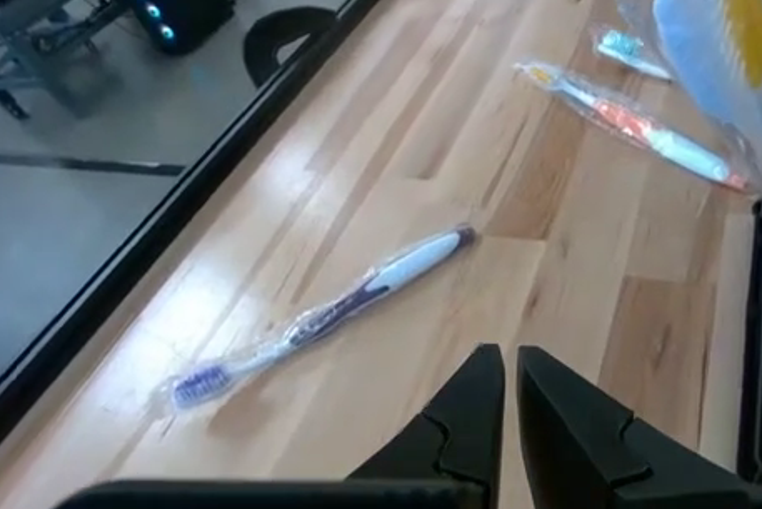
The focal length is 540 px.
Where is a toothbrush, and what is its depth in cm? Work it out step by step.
Pixel: (210, 381)
Opposite edges: (172, 402), (473, 233)
Apparent size = √((473 − 172)² + (402 − 233)²) = 345 px
True size ≈ 18.5 cm
Depth = focal length × true size / apparent size = 540 × 18.5 / 345 = 29.0 cm
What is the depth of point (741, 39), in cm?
8.7
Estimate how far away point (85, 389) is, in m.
0.32
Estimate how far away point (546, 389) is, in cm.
8.3
